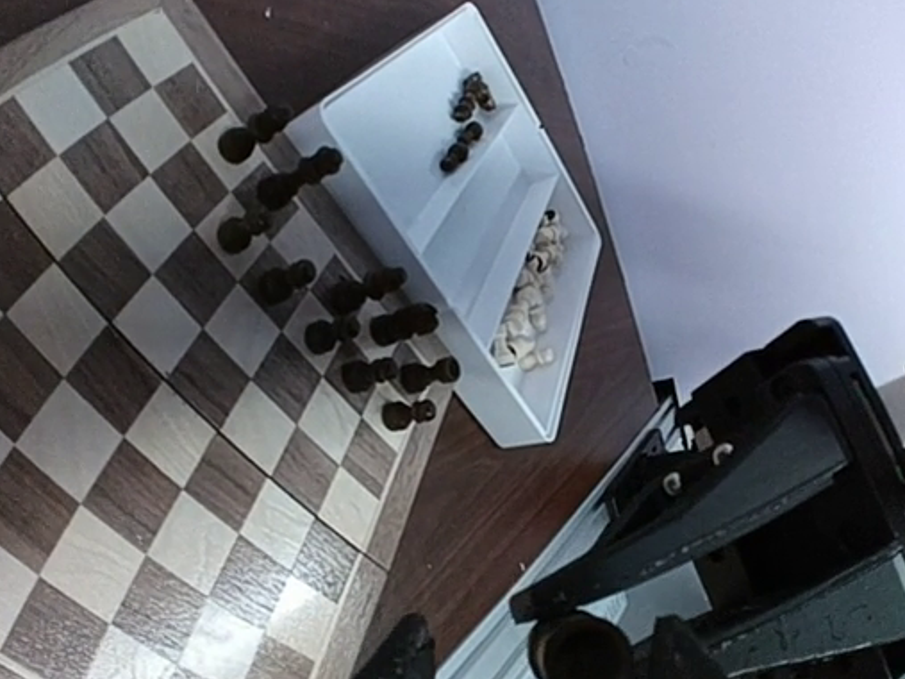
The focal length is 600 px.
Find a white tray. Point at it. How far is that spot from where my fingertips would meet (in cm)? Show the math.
Where the fingertips would meet: pixel (544, 644), depth: about 9.3 cm
White tray: pixel (388, 136), depth: about 39.2 cm
Ahead = object depth - fingertip depth = 39.2 - 9.3 = 29.9 cm
Right of the fingertips: about -10.5 cm
Down from the fingertips: about -18.8 cm
Distance = sqrt(ahead^2 + right^2 + down^2) = sqrt(29.9^2 + (-10.5)^2 + (-18.8)^2) = 36.8 cm
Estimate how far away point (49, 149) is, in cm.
16.5
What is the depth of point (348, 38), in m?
0.380
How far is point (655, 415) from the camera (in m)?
0.777
